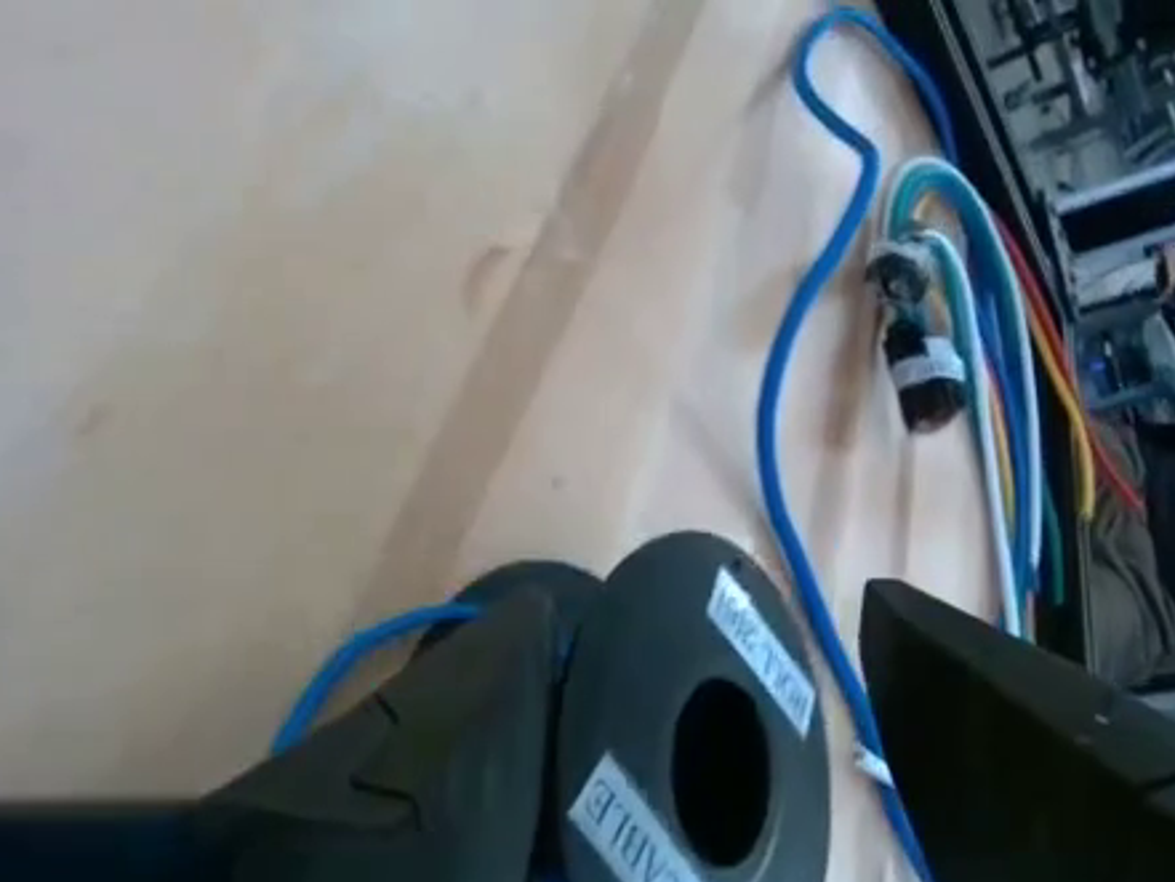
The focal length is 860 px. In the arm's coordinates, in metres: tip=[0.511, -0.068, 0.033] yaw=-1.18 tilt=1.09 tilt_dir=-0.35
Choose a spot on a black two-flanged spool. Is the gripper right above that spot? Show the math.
Black two-flanged spool: at (694, 747)
Going straight down, the gripper lands at: (691, 619)
Error right in the picture ≈ 0.007 m
Error up in the picture ≈ -0.015 m
Picture right, in the arm's axes = (cos(yaw), sin(yaw)) = (cos(-1.18), sin(-1.18)) = (0.381, -0.925)
Picture up, in the arm's axes = (-sin(yaw), cos(yaw)) = (0.925, 0.381)
Move = error right × picture right + error up × picture up = 0.007 × (0.381, -0.925) + (-0.015) × (0.925, 0.381) = (-0.011, -0.012) m
Target = tip + move = (0.511, -0.068) + (-0.011, -0.012) = (0.500, -0.080) m
Distance to move = √((-0.011)² + (-0.012)²) = 0.016 m
Lined up (within 0.02 m)? 0.016 < 0.02, so yes
